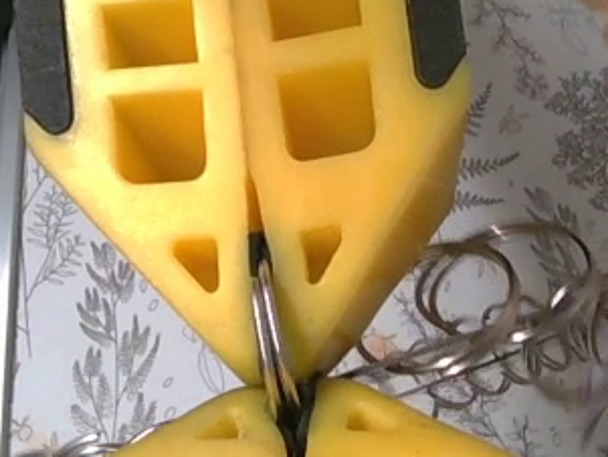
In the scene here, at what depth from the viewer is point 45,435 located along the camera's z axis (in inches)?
12.67

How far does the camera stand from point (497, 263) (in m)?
0.36

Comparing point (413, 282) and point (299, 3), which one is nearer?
point (299, 3)

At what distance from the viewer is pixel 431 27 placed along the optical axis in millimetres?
86

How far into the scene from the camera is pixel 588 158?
1.251ft

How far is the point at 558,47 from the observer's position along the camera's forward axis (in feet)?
1.35

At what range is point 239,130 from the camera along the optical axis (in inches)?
3.46

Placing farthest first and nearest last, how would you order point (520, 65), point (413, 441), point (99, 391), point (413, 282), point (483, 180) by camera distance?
1. point (520, 65)
2. point (483, 180)
3. point (413, 282)
4. point (99, 391)
5. point (413, 441)

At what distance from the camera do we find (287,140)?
9.1 centimetres

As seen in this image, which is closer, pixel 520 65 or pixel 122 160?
pixel 122 160

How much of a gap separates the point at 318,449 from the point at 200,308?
0.02 metres

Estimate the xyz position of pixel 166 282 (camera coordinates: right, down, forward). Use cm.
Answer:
(-1.5, 0.6, 8.9)

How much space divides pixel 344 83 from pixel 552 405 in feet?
0.89

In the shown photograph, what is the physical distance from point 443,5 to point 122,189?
4.2 cm

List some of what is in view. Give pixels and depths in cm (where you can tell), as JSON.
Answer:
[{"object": "thin metal keyring", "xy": [271, 330]}, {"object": "keys", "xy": [570, 318], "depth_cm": 34.5}]

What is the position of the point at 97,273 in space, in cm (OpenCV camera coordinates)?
(-9.2, 2.0, 35.3)

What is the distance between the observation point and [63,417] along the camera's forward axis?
0.33 m

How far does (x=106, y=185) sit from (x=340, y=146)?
0.03 meters
